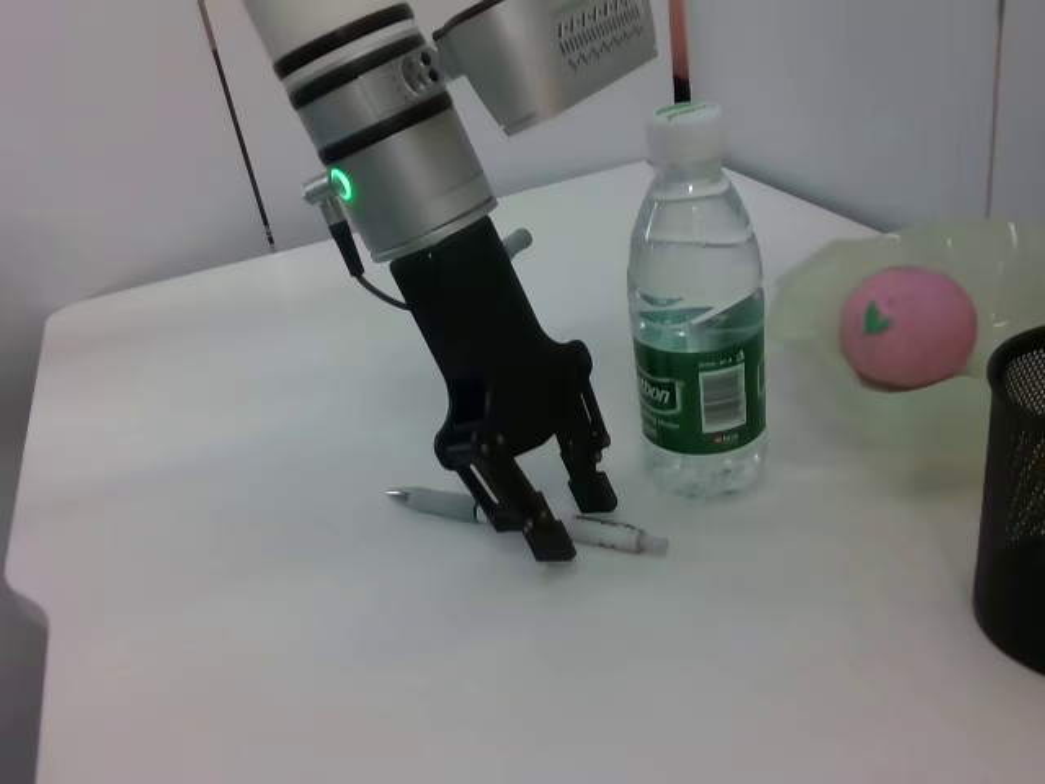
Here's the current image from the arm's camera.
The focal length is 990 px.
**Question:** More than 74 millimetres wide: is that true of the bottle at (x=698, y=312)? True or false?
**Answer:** false

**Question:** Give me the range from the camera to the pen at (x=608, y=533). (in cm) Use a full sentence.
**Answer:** Relative to the camera, the pen at (x=608, y=533) sits at a depth of 46.0 centimetres.

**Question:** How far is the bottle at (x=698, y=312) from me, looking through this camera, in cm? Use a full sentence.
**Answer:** The bottle at (x=698, y=312) lies at roughly 42.0 centimetres from the camera.

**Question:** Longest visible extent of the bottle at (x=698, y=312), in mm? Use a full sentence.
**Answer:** Along its longest axis, the bottle at (x=698, y=312) measures 176 millimetres.

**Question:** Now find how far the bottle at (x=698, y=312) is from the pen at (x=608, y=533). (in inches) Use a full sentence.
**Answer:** The pen at (x=608, y=533) and the bottle at (x=698, y=312) sit about 4.4 inches from each other.

